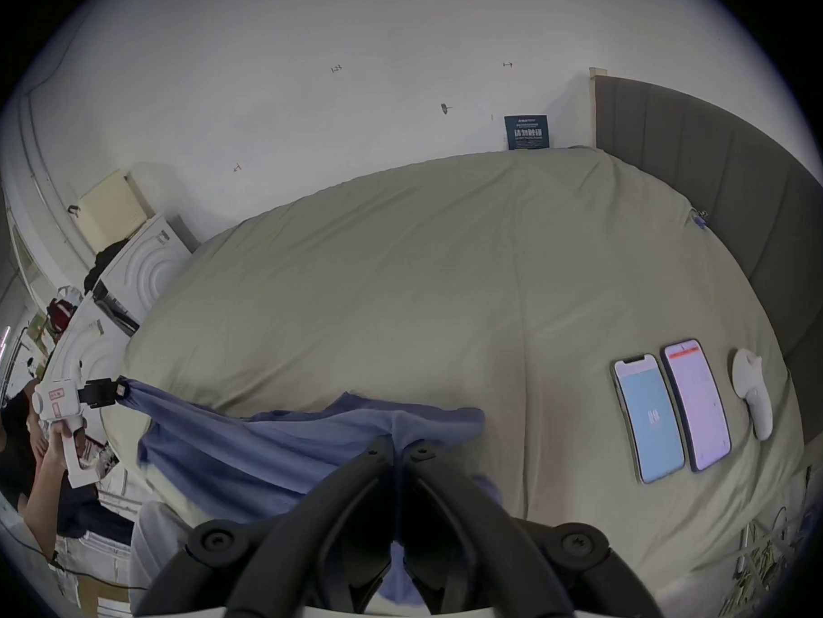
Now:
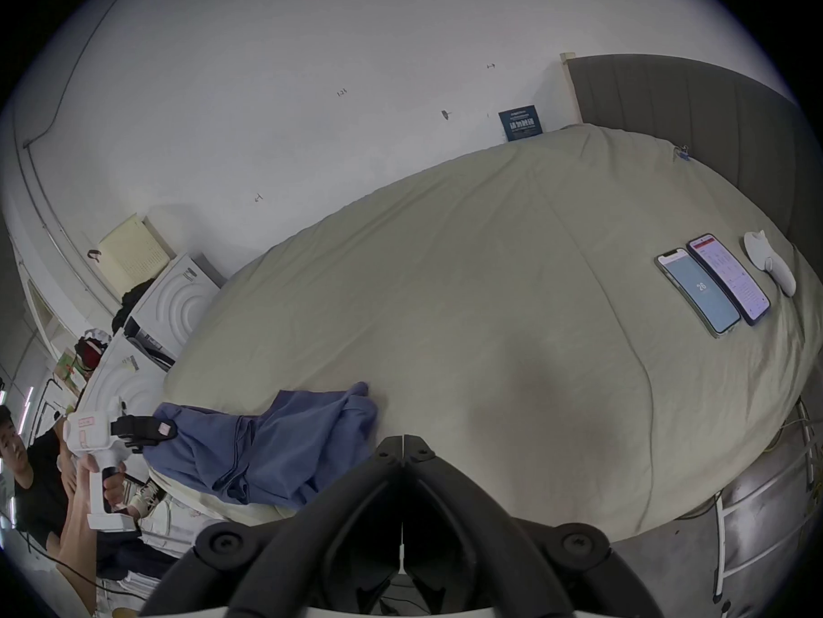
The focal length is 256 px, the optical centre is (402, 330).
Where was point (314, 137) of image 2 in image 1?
[302, 114]
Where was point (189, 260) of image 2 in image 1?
[164, 222]
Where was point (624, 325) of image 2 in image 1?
[523, 409]
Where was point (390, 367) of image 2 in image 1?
[292, 392]
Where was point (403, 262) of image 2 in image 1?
[337, 276]
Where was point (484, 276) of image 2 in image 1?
[402, 314]
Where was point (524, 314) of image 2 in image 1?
[422, 369]
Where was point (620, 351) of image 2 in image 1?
[506, 438]
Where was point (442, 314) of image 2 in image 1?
[349, 348]
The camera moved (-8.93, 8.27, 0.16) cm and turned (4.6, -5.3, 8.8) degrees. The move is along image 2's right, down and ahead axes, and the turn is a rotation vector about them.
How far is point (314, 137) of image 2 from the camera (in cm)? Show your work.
Same point in image 1: (302, 114)
Lens distortion: too large to triangulate
Depth by eye ≈ 88.7 cm
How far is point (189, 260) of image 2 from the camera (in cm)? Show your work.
Same point in image 1: (164, 222)
Lens distortion: too large to triangulate
Depth by eye ≈ 117.4 cm
